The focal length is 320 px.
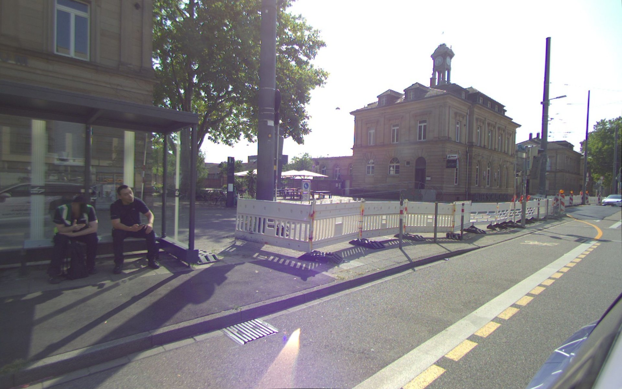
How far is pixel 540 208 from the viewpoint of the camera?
1726 cm

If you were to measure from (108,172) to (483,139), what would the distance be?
36.9 metres

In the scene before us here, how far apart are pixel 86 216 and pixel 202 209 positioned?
10141mm

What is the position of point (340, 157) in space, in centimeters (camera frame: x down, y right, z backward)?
(-490, 523, -4971)

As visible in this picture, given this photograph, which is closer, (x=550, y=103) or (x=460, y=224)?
(x=460, y=224)

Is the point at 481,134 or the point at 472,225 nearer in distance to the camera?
the point at 472,225

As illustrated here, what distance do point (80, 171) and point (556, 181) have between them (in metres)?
77.7

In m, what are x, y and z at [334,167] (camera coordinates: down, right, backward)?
(-3.65, 4.37, -51.26)

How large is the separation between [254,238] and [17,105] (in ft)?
15.1

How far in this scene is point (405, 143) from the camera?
35.0 meters

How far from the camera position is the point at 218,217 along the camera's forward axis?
12.0 m

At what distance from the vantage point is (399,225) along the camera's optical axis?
949cm

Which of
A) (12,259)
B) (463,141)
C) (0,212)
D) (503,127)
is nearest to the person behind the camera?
(12,259)

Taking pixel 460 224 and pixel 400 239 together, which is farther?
pixel 460 224

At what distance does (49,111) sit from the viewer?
5167 mm

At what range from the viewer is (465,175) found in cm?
3457

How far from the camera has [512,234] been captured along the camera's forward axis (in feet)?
36.3

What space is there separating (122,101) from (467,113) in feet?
118

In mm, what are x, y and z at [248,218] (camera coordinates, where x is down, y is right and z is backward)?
(602, -1320, -7307)

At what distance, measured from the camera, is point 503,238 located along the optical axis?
1035 cm

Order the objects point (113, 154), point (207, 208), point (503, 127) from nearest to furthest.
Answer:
1. point (113, 154)
2. point (207, 208)
3. point (503, 127)

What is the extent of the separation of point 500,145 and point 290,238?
4034 centimetres

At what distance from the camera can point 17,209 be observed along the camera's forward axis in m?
10.9
